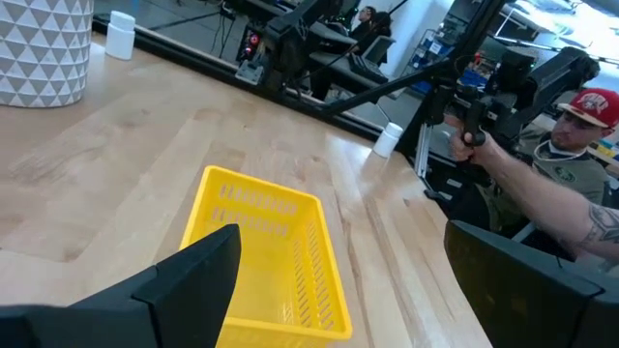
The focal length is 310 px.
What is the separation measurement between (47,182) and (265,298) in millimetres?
211

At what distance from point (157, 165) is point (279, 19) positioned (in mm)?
458

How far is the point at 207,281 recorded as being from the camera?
3.14 inches

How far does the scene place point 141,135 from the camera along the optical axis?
1.255ft

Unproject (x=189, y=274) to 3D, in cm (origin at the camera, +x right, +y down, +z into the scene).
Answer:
(-2.8, 2.2, 7.1)

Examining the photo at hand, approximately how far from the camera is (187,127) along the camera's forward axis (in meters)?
0.45

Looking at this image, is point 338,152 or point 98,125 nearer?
point 98,125

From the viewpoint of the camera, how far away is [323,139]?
64.1 cm

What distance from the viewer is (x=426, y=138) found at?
74.3cm

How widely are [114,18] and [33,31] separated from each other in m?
0.29

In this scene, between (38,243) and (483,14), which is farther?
(483,14)

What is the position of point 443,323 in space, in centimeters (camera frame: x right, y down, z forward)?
(13.7, 15.2, 32.4)

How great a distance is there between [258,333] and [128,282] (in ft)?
0.46

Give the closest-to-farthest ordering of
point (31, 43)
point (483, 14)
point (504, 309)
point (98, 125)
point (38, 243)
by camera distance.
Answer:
1. point (504, 309)
2. point (38, 243)
3. point (31, 43)
4. point (98, 125)
5. point (483, 14)

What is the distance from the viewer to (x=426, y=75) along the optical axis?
2.340 ft

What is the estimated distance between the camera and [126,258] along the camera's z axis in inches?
9.32

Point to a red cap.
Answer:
(599, 104)

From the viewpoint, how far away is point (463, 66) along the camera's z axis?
0.69 m
